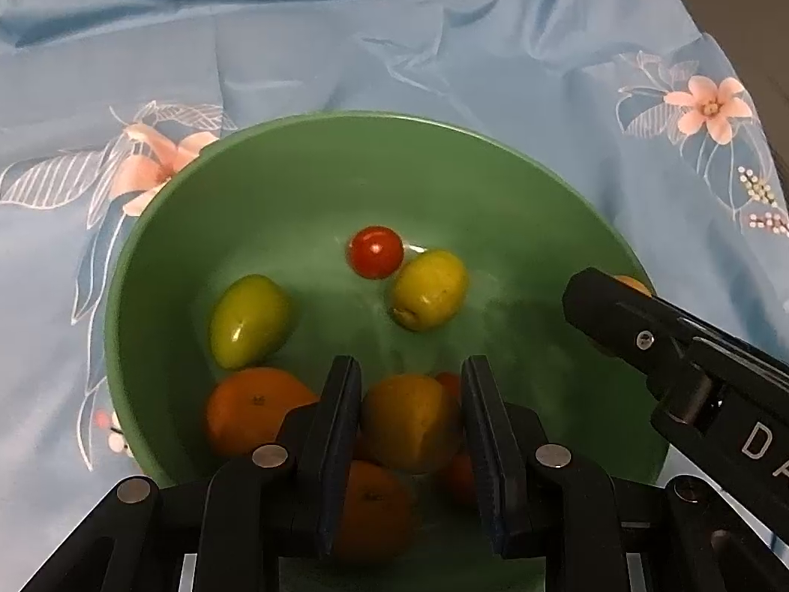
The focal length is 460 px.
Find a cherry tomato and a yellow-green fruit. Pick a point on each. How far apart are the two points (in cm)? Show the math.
Cherry tomato: at (376, 250), depth ≈ 23.5 cm
Yellow-green fruit: at (429, 289), depth ≈ 21.3 cm
Gap in the image plane ≈ 3.2 cm
Depth gap = 23.5 - 21.3 = 2.2 cm
Straight-line distance = √(gap in the image plane² + depth gap²) = √(3.2² + 2.2²) = 3.9 cm
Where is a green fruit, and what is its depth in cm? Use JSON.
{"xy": [248, 322], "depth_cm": 18.2}
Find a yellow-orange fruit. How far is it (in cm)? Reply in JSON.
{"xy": [406, 423], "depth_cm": 10.8}
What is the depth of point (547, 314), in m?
0.23
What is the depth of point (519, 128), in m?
0.40
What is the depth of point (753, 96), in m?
0.46
